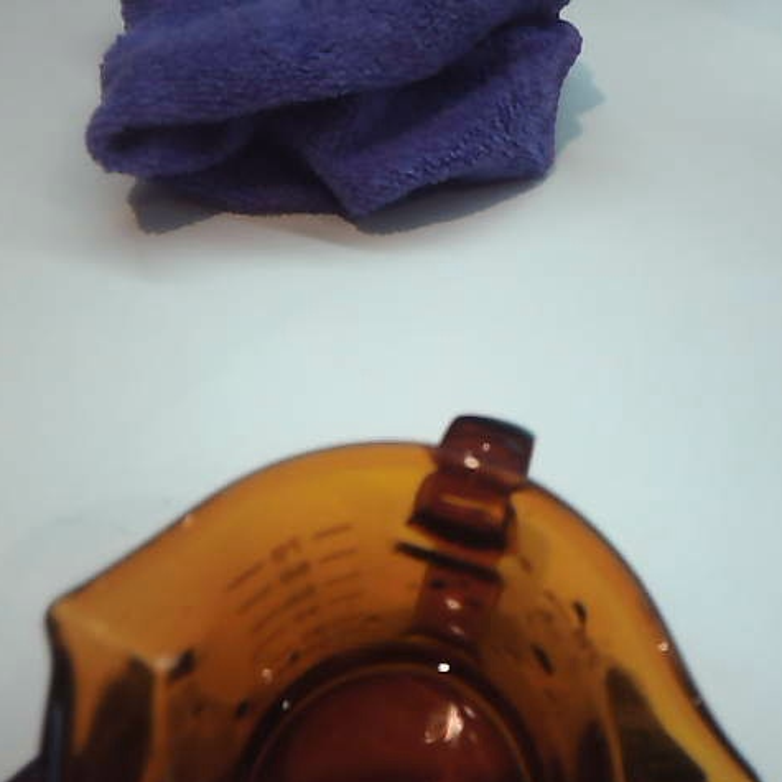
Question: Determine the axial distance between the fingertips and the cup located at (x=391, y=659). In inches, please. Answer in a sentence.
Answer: In the pointing direction, the distance still to close between the jaws and the cup located at (x=391, y=659) is 0.8 in.

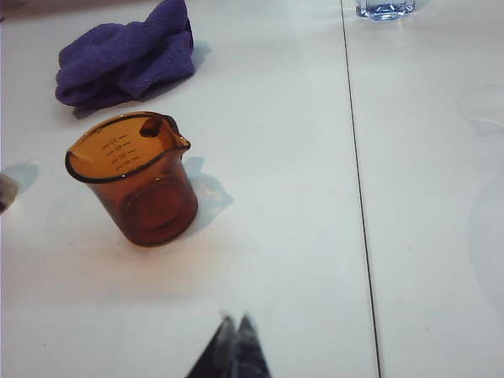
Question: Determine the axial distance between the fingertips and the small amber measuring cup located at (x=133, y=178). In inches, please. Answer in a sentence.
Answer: In the pointing direction, the distance still to close between the jaws and the small amber measuring cup located at (x=133, y=178) is 3.9 in.

